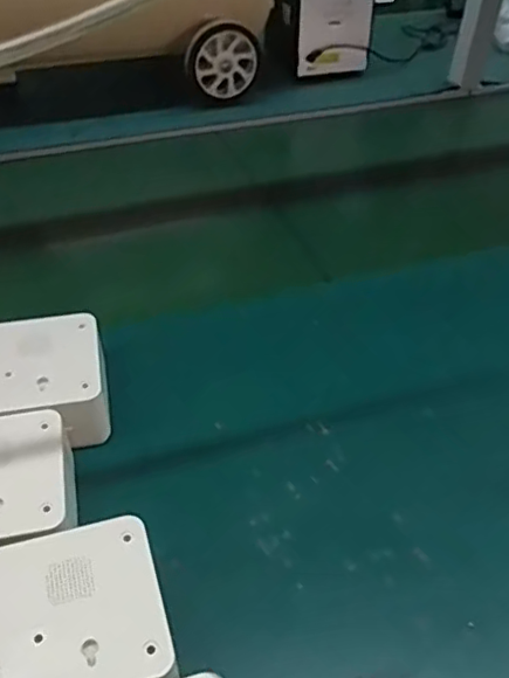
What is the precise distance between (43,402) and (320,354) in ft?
0.803

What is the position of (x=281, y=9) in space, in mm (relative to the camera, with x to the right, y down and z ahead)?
(41, -517, 1049)

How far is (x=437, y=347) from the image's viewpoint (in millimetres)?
612

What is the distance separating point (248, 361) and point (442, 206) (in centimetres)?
37.8

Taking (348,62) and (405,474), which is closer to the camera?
(405,474)

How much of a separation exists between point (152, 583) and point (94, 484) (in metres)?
0.124

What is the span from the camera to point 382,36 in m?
1.205

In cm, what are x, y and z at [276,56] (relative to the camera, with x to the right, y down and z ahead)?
(3.6, -47.2, 111.6)

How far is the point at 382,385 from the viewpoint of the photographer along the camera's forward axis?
1.879 feet

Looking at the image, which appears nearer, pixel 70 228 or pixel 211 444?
pixel 211 444

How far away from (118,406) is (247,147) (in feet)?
1.845

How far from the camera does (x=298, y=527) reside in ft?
1.524

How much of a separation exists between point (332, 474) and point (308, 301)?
0.200 m

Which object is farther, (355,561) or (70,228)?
(70,228)

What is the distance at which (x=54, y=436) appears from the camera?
45.3 cm

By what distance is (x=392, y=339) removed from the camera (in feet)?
2.018

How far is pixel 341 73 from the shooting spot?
106.5 centimetres

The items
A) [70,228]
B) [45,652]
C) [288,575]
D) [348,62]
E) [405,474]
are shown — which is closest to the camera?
[45,652]

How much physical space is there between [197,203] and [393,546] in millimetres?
512

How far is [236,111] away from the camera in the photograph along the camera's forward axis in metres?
0.976

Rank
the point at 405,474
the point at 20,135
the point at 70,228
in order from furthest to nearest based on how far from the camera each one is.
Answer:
the point at 20,135
the point at 70,228
the point at 405,474

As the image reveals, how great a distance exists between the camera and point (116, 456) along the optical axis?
0.504 meters

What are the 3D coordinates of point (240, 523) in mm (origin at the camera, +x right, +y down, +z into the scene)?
(-10, 132, 466)
